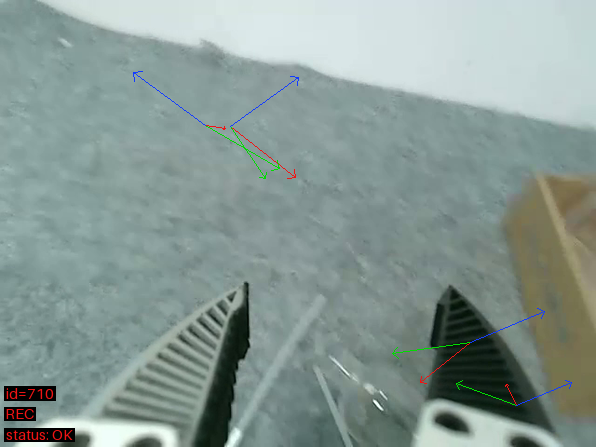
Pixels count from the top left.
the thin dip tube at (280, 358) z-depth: 222 mm.
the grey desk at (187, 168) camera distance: 293 mm.
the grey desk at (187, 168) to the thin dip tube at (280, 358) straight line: 148 mm.
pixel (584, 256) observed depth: 270 mm.
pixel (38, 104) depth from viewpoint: 326 mm.
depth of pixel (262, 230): 267 mm.
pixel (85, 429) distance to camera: 71 mm.
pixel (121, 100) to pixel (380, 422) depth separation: 127 mm.
